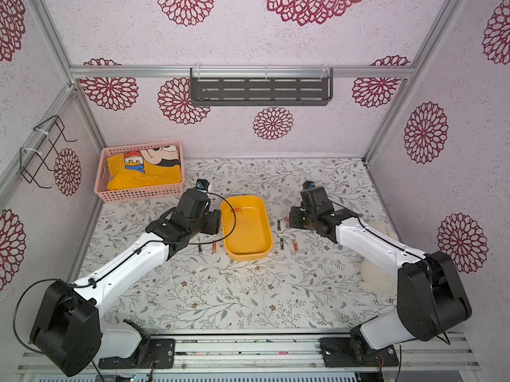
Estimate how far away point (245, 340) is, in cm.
78.9
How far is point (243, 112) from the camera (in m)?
1.11
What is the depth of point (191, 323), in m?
0.81
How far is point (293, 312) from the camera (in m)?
0.83
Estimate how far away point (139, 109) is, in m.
1.09
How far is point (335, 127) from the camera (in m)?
1.17
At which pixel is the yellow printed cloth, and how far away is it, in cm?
(159, 164), 113.1 cm
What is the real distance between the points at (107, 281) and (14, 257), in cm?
45.5
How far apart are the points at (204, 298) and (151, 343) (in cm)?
19.0
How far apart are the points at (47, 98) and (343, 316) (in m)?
1.13
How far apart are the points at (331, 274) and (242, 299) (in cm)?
30.9
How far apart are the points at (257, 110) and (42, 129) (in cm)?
74.2
